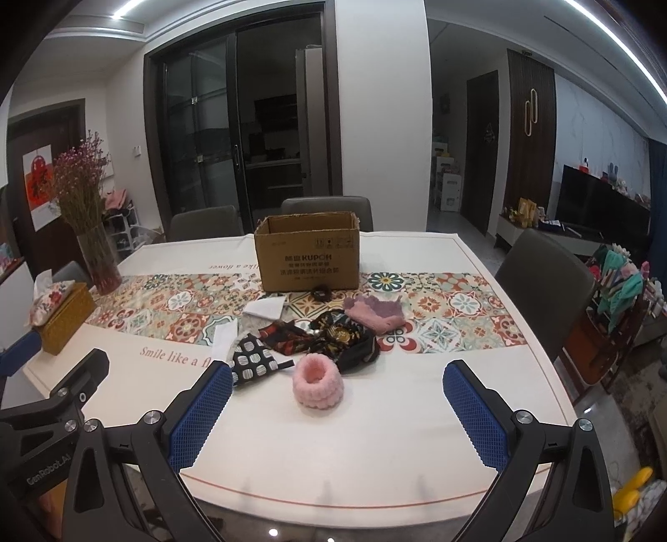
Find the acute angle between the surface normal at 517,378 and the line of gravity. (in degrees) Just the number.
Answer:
0
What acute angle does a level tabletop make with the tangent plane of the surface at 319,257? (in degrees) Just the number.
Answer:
88
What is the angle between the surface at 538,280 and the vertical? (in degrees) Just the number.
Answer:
27
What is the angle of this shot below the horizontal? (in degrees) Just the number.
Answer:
29
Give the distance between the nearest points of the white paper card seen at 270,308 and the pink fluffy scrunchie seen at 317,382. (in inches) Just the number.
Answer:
6.2
